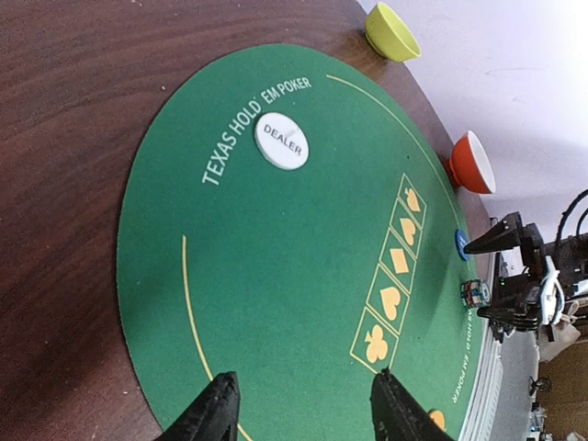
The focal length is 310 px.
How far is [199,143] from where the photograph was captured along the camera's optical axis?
180 mm

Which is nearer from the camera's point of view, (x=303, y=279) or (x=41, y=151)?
(x=41, y=151)

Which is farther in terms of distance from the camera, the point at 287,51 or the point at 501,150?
the point at 501,150

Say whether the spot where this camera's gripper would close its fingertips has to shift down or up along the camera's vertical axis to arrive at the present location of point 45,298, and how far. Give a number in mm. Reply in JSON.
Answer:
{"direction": "up", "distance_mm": 21}

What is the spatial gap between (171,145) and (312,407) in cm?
18.6

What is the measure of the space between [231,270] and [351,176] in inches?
5.87

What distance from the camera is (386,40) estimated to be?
0.395 meters

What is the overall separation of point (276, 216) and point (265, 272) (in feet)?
0.129

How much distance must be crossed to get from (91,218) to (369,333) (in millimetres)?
210

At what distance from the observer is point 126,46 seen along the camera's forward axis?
0.524 feet

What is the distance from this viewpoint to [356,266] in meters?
0.245

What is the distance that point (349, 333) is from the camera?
0.219 metres

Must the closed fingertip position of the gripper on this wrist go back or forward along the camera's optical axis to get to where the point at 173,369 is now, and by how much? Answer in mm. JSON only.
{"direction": "forward", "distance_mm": 41}

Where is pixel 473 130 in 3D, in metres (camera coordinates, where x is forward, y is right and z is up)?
(0.557, 0.357, 0.208)

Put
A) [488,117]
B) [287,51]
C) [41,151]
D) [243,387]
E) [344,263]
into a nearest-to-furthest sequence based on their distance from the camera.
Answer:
[41,151], [243,387], [344,263], [287,51], [488,117]

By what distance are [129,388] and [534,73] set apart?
0.713 metres

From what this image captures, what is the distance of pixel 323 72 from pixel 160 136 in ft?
0.674

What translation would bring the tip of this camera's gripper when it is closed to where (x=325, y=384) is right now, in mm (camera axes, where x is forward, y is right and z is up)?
(99, 15, -53)

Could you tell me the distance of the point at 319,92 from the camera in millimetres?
281

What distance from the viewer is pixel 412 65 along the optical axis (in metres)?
0.546

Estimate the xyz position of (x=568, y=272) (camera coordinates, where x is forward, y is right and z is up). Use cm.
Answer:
(26.0, 30.2, -4.9)

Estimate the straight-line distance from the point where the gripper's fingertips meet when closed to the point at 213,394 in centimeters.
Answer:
3.2

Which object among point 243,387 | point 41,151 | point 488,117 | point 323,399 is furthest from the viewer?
point 488,117

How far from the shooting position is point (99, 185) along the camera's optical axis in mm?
135

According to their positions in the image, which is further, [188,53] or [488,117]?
[488,117]

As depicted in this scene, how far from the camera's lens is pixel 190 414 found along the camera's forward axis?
0.215 ft

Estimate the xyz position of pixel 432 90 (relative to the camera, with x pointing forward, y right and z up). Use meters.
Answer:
(0.554, 0.266, 0.285)
